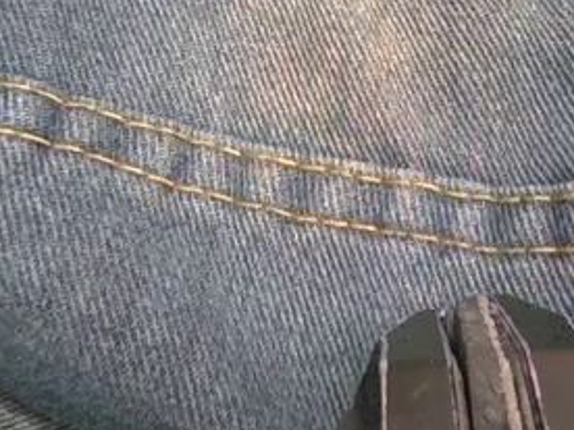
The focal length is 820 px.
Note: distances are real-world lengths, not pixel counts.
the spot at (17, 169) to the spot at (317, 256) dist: 4 cm
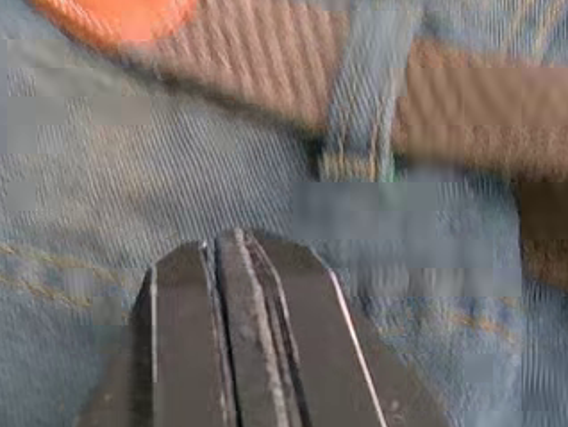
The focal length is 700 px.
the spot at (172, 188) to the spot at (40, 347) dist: 3 cm
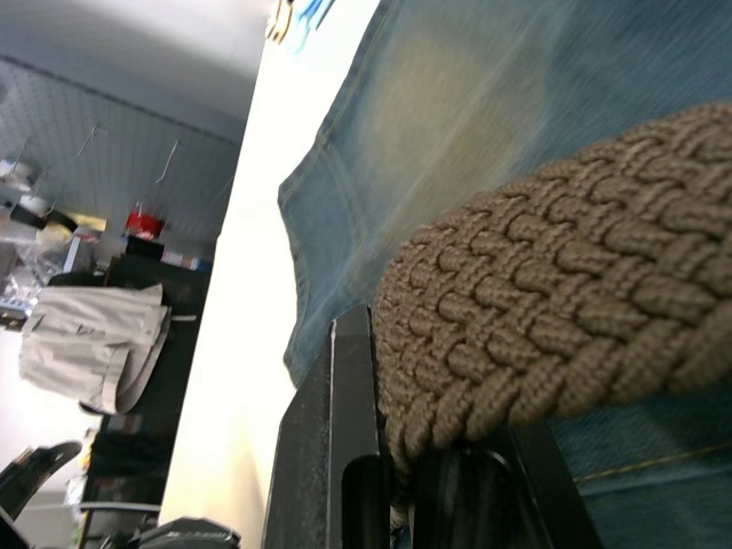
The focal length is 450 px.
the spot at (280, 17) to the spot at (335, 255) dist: 47 cm
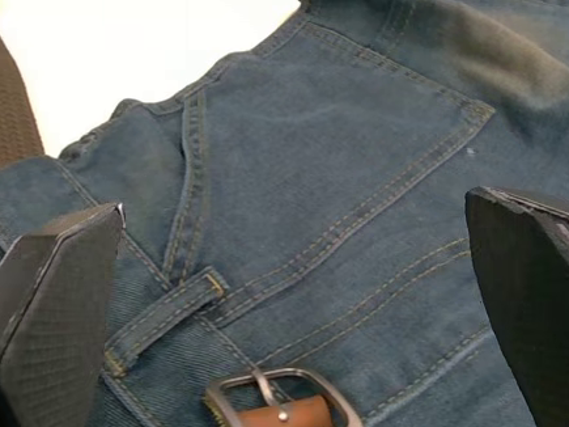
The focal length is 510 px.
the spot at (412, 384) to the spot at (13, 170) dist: 19 cm
